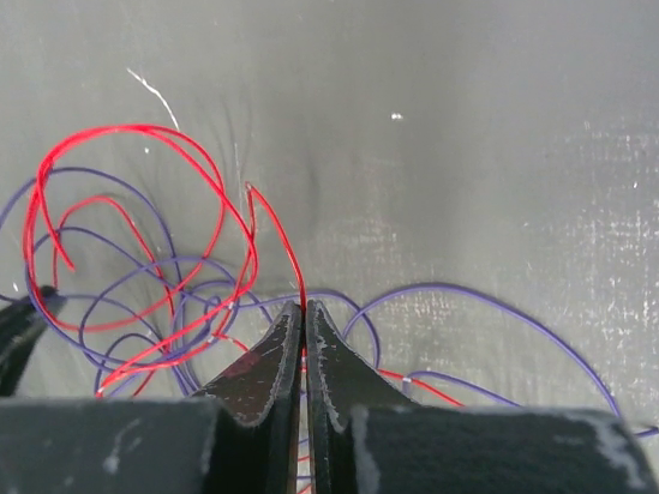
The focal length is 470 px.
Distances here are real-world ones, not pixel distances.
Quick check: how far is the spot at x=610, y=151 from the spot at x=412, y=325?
About 10.3cm, straight-line.

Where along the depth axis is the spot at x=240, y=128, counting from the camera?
Close to 21.6cm.

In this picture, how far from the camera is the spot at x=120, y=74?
Estimated at 23.2cm.

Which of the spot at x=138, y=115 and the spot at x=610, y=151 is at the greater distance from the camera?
Farther: the spot at x=138, y=115

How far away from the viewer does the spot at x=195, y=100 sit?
It's 22.1cm away.

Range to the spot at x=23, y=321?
That's 23.1cm.

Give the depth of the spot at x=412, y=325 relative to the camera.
The depth is 21.2cm.

